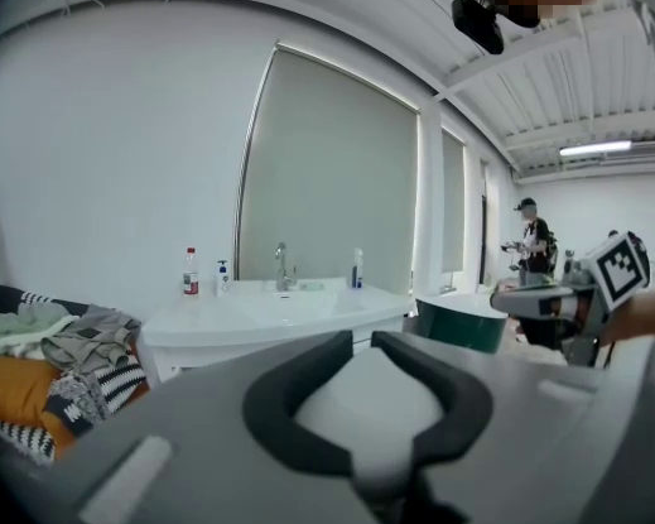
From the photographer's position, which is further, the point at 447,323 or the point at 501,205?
the point at 501,205

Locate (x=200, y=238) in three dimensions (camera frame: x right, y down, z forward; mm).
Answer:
(-637, -104, 876)

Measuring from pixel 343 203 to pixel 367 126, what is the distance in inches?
28.94

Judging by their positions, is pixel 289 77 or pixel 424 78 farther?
pixel 424 78

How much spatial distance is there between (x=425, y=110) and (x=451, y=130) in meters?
0.61

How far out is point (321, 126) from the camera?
1.19 meters

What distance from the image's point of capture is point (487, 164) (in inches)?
88.61

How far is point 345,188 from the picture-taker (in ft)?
4.39

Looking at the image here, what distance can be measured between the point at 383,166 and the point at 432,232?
0.76m

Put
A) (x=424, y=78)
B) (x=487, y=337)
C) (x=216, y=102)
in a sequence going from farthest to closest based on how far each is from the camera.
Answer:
(x=424, y=78)
(x=487, y=337)
(x=216, y=102)

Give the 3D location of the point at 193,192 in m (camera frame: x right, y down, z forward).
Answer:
(-0.676, -0.322, 0.830)

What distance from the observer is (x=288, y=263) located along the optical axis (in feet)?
4.14

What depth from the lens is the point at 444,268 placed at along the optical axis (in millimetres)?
1971

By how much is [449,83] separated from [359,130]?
3.987ft

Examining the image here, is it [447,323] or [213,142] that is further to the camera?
[447,323]

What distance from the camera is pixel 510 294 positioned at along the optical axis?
0.551 feet

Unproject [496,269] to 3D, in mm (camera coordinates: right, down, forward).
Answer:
(2636, 200, 2322)

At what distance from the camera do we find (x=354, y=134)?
1295 mm

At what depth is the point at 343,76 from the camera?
1.17 meters

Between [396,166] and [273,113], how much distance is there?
112.4 cm

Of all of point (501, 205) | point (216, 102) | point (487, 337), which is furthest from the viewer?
point (501, 205)

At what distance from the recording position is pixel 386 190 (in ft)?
4.91

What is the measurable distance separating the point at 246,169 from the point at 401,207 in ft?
4.27
